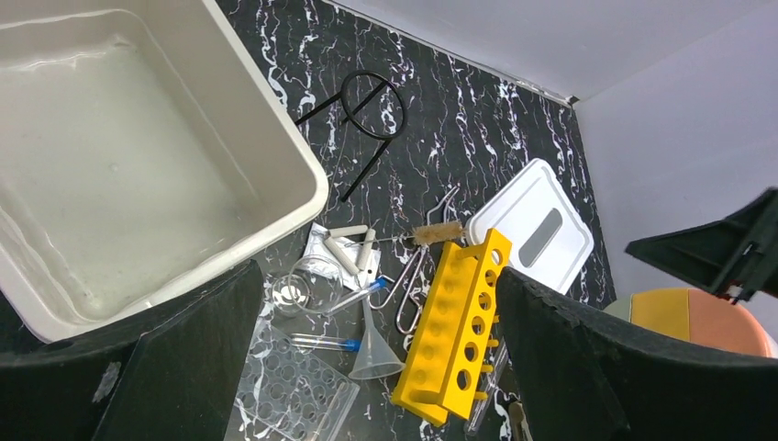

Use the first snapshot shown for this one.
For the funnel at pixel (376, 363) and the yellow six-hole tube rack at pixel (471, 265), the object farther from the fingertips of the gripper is the yellow six-hole tube rack.
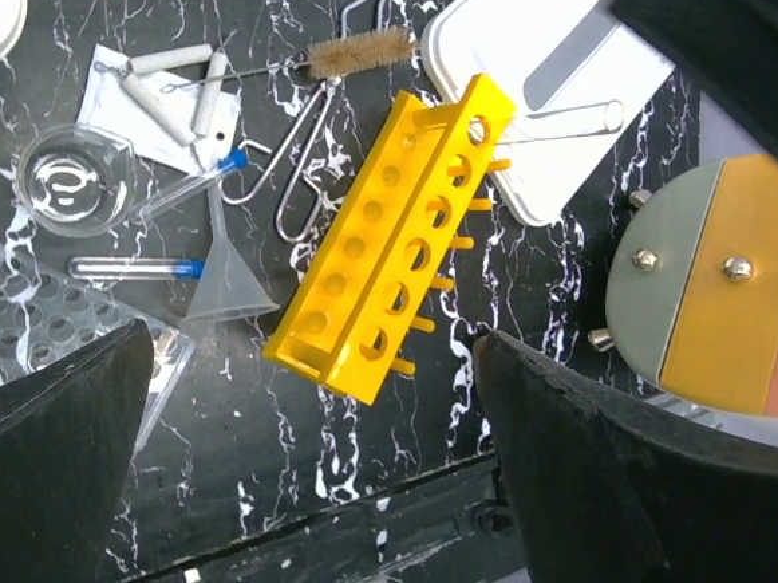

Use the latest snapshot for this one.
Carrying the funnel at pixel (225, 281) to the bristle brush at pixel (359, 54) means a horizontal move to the right in the frame.
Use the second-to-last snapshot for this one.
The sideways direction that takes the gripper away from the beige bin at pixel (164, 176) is right.
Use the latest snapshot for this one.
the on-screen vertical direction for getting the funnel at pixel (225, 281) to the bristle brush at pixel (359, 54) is up
